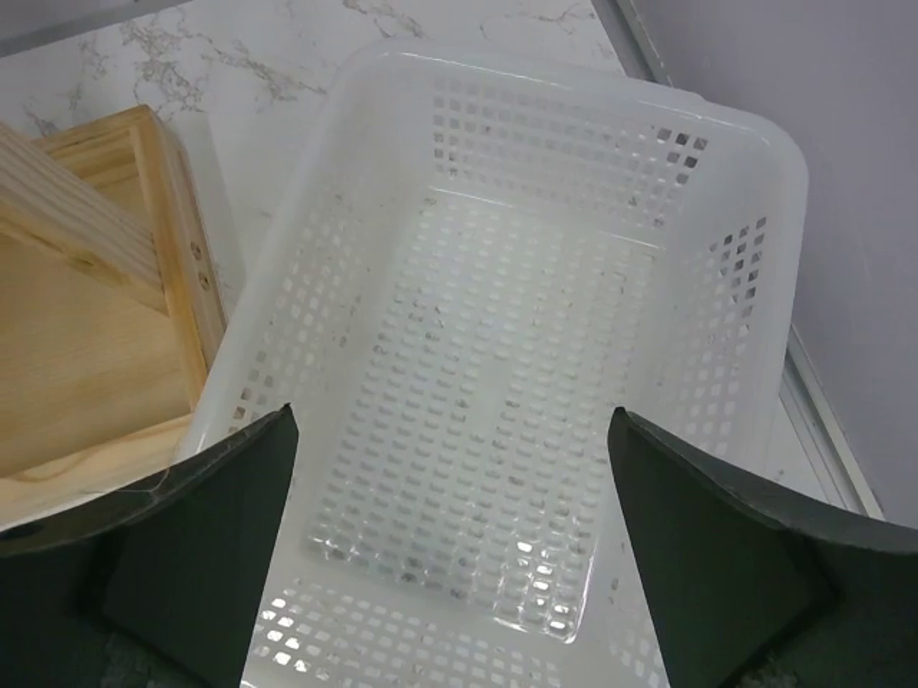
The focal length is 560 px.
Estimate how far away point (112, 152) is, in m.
0.391
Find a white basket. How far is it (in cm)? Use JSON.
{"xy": [518, 247], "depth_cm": 39.7}
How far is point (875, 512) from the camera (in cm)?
37.6
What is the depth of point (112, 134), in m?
0.379
